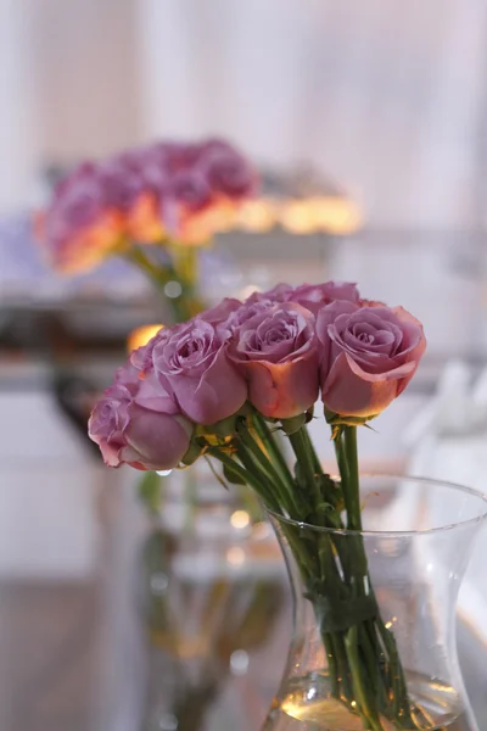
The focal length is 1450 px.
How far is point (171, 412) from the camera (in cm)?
75.1
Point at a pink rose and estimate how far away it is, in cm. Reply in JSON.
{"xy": [367, 356], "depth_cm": 74.3}
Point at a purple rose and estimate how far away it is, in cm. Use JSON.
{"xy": [279, 360], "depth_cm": 74.4}
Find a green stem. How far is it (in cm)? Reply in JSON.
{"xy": [352, 478], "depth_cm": 79.4}
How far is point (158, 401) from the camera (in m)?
0.752
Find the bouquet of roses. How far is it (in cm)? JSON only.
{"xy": [246, 428], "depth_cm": 77.5}
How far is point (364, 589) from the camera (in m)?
0.800
